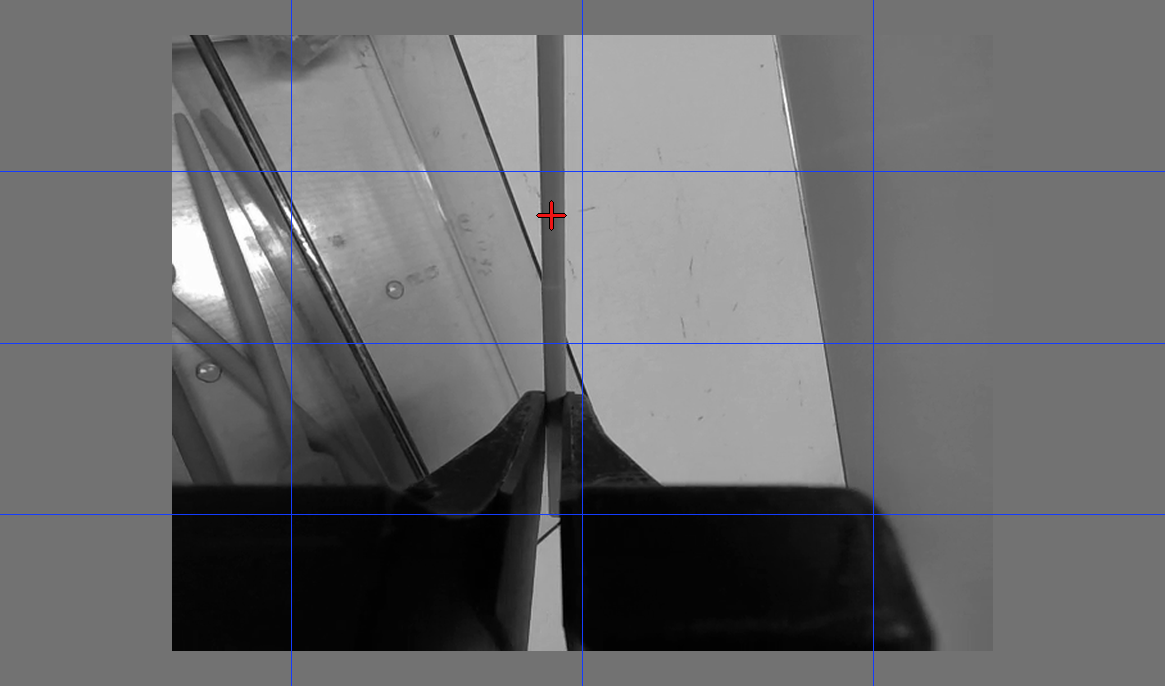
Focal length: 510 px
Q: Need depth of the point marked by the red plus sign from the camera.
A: 11.3 centimetres
